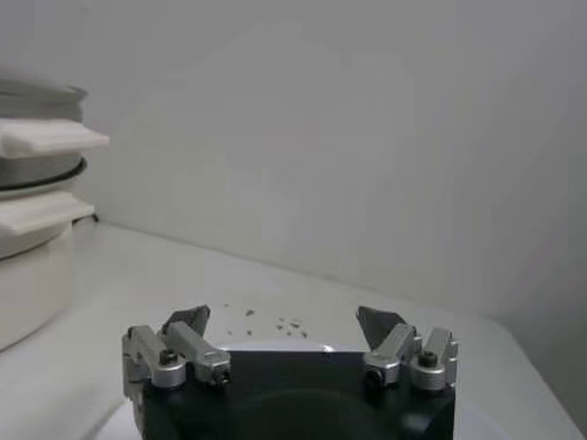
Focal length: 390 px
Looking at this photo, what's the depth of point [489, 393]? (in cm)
41.8 cm

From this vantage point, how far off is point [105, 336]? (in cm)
37.4 cm

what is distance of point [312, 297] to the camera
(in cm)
54.2 cm

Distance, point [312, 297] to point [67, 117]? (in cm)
36.6 cm

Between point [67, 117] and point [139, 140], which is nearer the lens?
point [67, 117]

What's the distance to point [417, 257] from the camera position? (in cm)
58.2 cm

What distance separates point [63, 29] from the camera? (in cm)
57.4 cm

